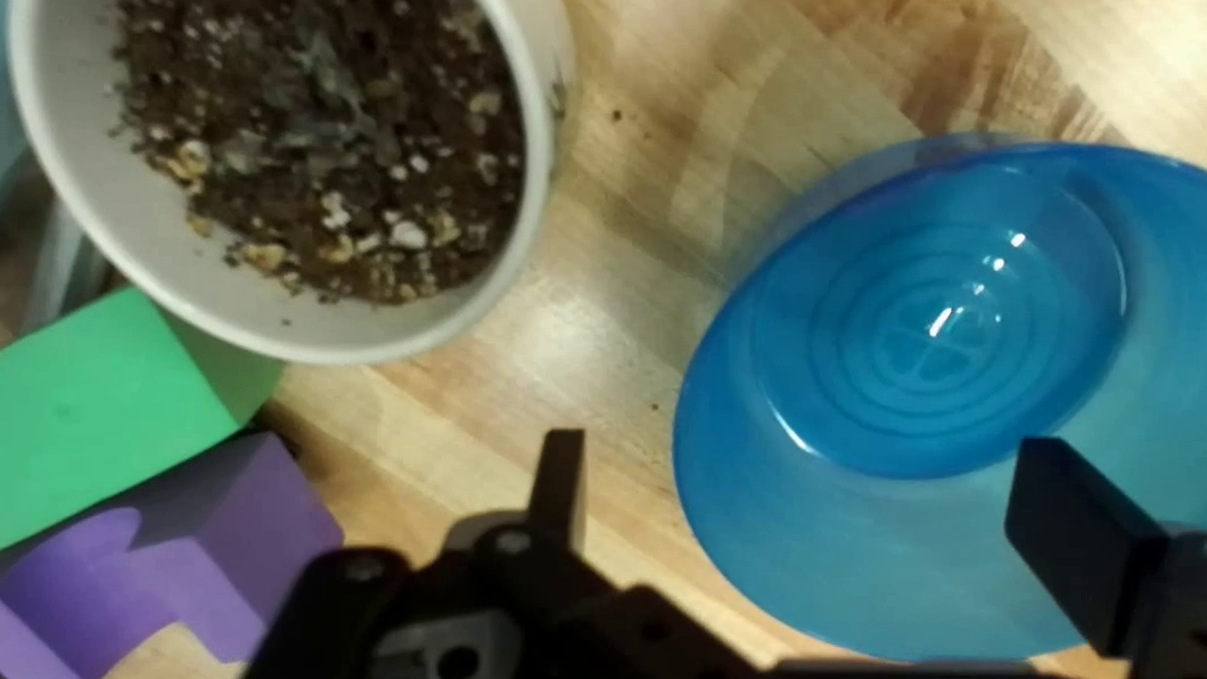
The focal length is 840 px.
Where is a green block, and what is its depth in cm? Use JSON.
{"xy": [116, 393], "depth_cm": 17.3}
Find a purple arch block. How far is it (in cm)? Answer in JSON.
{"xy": [187, 553], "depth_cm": 17.8}
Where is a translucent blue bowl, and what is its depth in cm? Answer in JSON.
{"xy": [1007, 293], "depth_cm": 18.7}
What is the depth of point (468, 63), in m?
0.140
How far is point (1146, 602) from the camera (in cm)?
12.3
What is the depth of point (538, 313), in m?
0.204
